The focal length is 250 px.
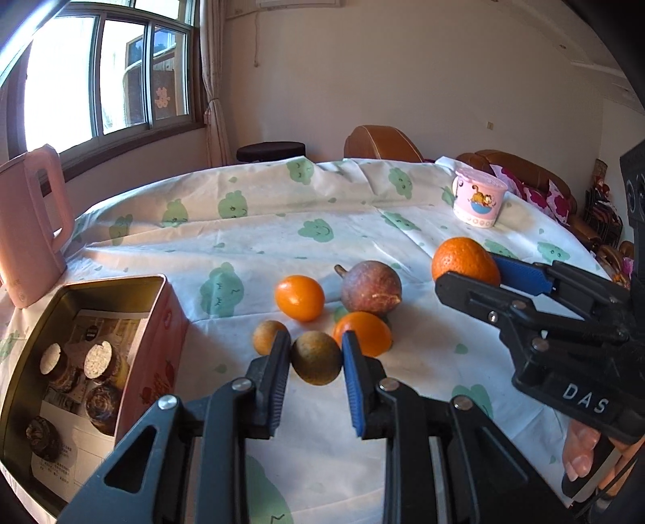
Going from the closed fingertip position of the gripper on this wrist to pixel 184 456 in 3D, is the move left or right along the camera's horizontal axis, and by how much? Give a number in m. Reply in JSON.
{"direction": "left", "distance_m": 0.041}

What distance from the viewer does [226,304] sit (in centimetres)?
20.5

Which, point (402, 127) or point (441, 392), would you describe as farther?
point (402, 127)

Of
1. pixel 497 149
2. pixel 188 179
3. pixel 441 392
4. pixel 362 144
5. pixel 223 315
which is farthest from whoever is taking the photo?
pixel 497 149

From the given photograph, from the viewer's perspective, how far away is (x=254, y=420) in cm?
6.7

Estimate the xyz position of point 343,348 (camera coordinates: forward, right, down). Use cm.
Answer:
(11.1, 1.3, 3.4)

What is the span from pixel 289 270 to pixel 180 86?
7.492 ft

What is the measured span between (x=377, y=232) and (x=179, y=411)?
0.296 meters

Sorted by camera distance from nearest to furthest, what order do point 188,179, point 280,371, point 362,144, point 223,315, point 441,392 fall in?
point 280,371 → point 441,392 → point 223,315 → point 188,179 → point 362,144

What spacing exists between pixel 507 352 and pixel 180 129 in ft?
7.074

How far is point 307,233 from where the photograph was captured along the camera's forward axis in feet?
1.019

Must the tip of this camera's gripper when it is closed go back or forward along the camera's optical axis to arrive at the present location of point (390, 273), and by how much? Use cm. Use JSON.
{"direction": "forward", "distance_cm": 4.5}

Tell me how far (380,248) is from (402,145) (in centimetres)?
121.3

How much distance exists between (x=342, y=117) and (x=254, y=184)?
220.3 centimetres

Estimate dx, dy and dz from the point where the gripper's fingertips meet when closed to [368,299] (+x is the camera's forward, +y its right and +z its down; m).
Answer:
(0.038, 0.037, -0.018)

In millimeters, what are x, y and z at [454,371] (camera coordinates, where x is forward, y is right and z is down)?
(153, 103, 71)

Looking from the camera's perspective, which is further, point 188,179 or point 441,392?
point 188,179

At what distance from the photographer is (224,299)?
21.0 cm

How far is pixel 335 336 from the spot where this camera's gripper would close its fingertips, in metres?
0.034

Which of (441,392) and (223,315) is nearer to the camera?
(441,392)

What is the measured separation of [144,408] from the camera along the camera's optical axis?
9.8 cm

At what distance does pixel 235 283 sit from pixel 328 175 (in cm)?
24.0

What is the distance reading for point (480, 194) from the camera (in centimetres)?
32.0

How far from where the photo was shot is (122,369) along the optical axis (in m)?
0.126

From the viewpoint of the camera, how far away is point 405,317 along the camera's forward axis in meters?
0.197

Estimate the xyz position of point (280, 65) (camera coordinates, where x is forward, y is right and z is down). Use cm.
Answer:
(168.4, -32.8, -199.4)

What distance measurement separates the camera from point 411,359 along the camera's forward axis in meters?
0.164
